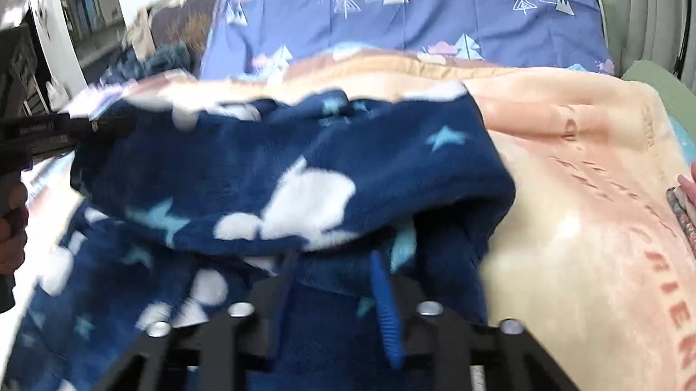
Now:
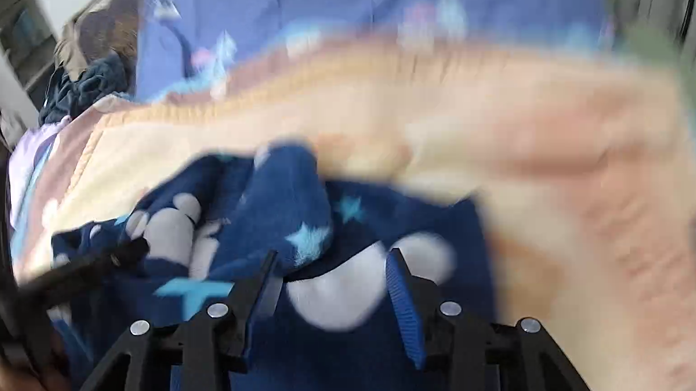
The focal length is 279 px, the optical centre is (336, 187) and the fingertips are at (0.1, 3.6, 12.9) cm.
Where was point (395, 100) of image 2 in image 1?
[405, 82]
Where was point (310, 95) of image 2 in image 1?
[346, 79]
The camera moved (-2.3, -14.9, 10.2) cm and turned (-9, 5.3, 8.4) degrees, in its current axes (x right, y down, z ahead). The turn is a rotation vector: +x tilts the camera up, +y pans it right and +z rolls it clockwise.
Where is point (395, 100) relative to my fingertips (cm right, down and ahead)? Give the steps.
In image 1: (405, 82)
Lens distortion: too large to triangulate
Depth ≈ 29.6 cm
Right of the camera ≈ 6.5 cm
Down from the camera ≈ -9.7 cm
From the fingertips = (right, down, depth) - fingertips = (6.5, -9.7, 29.6) - (0.1, 3.6, 12.9) = (6.4, -13.3, 16.7) cm
Would the fingertips close on that exact spot? no
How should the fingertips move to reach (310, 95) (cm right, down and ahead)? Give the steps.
In image 1: (346, 79)
Lens distortion: too large to triangulate
Depth ≈ 33.5 cm
Right of the camera ≈ -3.3 cm
Down from the camera ≈ -11.5 cm
From the fingertips = (right, down, depth) - fingertips = (-3.3, -11.5, 33.5) - (0.1, 3.6, 12.9) = (-3.4, -15.1, 20.6) cm
Would the fingertips close on that exact spot? no
